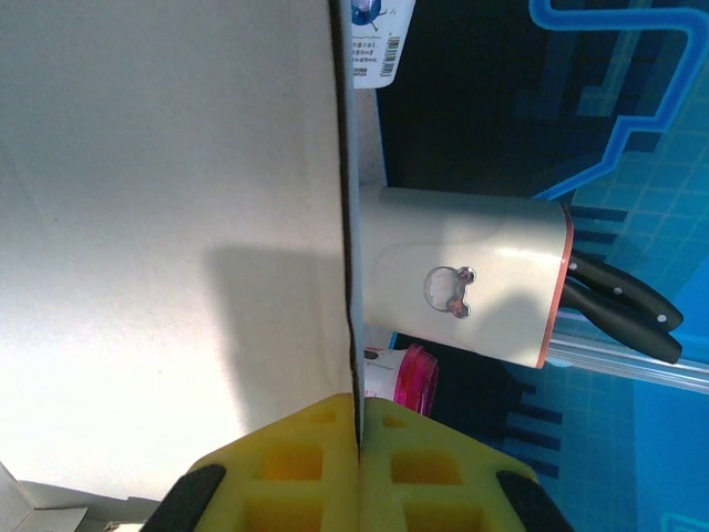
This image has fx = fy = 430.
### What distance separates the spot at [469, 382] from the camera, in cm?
76.9 centimeters, roughly.

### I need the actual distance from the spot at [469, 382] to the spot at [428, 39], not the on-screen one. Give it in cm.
I get 56.7 centimeters.

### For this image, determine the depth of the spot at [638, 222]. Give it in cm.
Approximately 53.1 centimeters.

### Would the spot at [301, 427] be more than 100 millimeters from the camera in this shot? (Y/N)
N

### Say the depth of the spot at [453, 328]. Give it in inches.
The depth is 14.5 inches.

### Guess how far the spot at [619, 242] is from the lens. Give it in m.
It's about 0.565 meters away.

